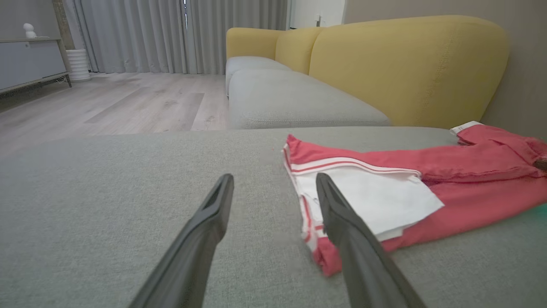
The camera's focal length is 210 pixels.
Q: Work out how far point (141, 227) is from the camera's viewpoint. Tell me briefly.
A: The depth of point (141, 227) is 0.198 meters.
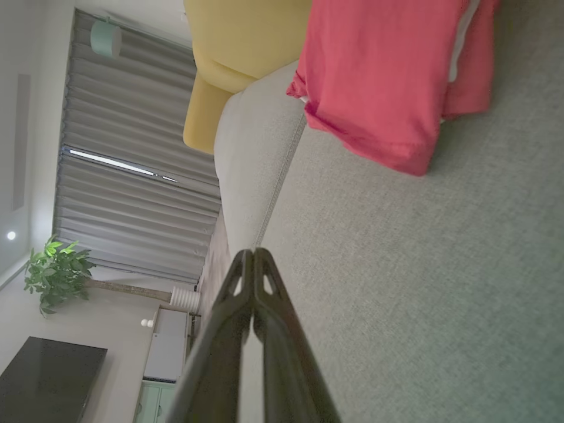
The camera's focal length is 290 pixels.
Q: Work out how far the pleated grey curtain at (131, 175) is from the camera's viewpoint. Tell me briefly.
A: The depth of the pleated grey curtain at (131, 175) is 3.444 meters.
